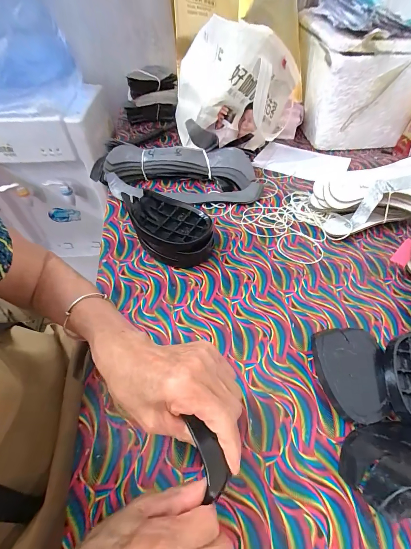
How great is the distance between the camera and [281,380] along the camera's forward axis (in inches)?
12.26

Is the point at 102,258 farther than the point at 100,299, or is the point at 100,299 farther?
the point at 102,258

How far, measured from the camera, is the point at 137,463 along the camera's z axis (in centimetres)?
26.6

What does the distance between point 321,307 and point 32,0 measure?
2.361 feet

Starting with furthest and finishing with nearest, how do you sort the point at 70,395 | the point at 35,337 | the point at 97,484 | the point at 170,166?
the point at 170,166 > the point at 35,337 > the point at 70,395 > the point at 97,484

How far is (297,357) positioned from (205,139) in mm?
486

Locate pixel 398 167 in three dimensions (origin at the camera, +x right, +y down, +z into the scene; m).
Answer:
(0.362, -0.198, 0.493)

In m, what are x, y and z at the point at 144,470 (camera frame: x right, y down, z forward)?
(-0.059, 0.193, 0.260)

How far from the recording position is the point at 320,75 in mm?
659

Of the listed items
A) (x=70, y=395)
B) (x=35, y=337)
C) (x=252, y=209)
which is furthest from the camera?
(x=252, y=209)

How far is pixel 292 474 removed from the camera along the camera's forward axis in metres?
0.249

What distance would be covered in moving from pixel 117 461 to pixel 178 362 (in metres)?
0.152

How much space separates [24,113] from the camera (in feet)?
2.036

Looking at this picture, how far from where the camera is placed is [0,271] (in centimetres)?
30.8

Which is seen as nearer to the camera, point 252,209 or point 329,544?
point 329,544

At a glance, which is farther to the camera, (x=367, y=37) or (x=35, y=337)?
(x=367, y=37)

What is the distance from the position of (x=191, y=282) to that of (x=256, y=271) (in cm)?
10.3

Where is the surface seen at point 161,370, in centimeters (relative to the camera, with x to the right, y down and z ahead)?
(-3.2, 7.4, 20.5)

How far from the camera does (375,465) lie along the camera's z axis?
209mm

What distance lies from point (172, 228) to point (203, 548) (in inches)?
14.57

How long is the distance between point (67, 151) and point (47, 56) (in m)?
0.163

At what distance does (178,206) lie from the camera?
461mm

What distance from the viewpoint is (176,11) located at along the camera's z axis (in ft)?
2.582
